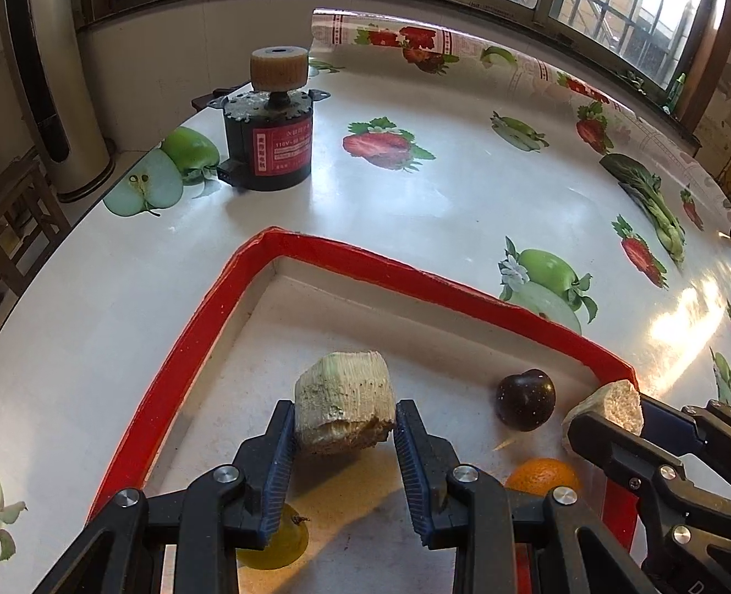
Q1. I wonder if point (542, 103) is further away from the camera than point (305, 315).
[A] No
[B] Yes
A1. [B] Yes

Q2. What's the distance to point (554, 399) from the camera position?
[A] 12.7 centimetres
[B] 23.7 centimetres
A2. [A] 12.7 centimetres

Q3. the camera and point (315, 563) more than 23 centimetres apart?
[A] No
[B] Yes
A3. [A] No

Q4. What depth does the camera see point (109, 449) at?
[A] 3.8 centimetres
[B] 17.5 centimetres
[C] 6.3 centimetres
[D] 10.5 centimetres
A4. [D] 10.5 centimetres

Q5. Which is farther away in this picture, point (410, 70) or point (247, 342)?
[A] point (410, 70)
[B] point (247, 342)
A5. [A] point (410, 70)

